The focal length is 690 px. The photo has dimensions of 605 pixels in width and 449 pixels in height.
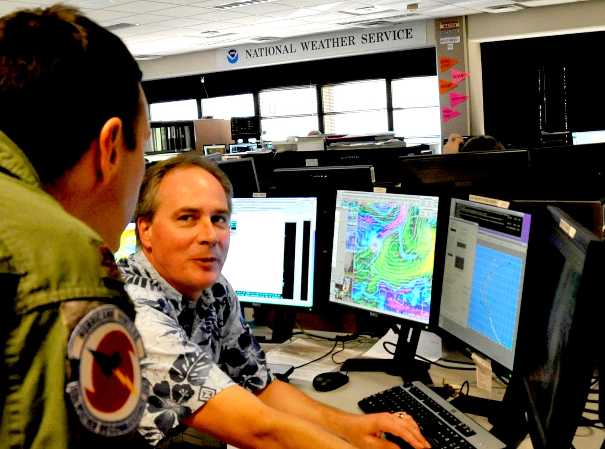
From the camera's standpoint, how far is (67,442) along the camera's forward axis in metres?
0.56

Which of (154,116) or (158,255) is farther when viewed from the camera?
(154,116)

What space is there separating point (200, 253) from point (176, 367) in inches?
13.7

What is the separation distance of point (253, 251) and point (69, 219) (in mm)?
1583

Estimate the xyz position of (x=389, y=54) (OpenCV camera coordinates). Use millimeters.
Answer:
(1346, -2620, 10549)

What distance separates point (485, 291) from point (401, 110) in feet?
31.3

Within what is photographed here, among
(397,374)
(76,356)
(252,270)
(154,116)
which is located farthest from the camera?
(154,116)

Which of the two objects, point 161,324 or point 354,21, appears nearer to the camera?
point 161,324

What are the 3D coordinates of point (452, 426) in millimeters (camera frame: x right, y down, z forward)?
(296, 398, 1335)

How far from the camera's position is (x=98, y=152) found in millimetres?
735

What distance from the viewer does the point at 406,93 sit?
10.6 meters

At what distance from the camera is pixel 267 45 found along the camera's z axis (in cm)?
1120

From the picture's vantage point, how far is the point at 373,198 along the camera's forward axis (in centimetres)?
189

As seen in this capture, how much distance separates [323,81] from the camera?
11.3m

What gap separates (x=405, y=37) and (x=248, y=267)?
848cm

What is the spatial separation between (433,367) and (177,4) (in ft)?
20.3

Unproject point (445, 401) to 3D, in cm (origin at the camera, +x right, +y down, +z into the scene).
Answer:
(31, 38, 146)

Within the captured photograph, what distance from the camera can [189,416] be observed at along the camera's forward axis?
1236 millimetres

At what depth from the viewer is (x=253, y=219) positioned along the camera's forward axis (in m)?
2.17

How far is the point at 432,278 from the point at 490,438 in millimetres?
486

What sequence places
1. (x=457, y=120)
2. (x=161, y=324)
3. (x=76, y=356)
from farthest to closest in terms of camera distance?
(x=457, y=120) → (x=161, y=324) → (x=76, y=356)

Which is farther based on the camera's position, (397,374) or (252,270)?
(252,270)

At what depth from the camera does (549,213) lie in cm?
123
